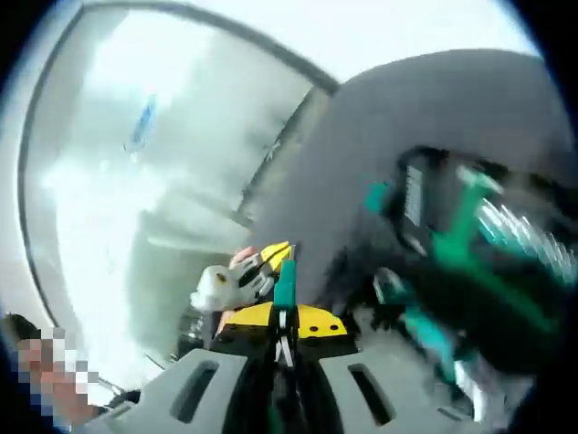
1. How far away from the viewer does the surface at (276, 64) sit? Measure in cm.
53.3 centimetres
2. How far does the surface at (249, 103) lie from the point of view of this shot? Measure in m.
0.578 metres
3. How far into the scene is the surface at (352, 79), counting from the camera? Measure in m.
0.480 metres
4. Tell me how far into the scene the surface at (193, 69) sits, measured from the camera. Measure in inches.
18.2 inches
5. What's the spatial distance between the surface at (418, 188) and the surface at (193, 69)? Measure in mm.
732 millimetres
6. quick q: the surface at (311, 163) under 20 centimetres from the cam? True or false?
false
